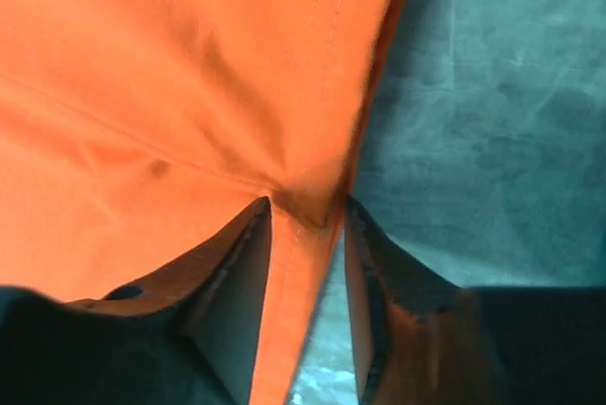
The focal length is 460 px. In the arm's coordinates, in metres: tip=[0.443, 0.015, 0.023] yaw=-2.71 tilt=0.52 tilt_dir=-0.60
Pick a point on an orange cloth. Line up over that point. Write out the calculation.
Orange cloth: at (163, 42)
Spot straight below the gripper: (308, 206)
Offset right in the picture ≈ -0.048 m
Offset up in the picture ≈ 0.051 m
Picture right, in the arm's axes = (cos(yaw), sin(yaw)) = (cos(-2.71), sin(-2.71)) = (-0.908, -0.418)
Picture up, in the arm's axes = (-sin(yaw), cos(yaw)) = (0.418, -0.908)
Move = offset right · picture right + offset up · picture up = -0.048 · (-0.908, -0.418) + 0.051 · (0.418, -0.908) = (0.065, -0.026) m
Target = tip + move = (0.443, 0.015) + (0.065, -0.026) = (0.508, -0.011) m
Length of the move = √(0.065² + (-0.026)²) = 0.070 m
Already lined up (within 0.02 m)? 0.070 ≥ 0.02, so no
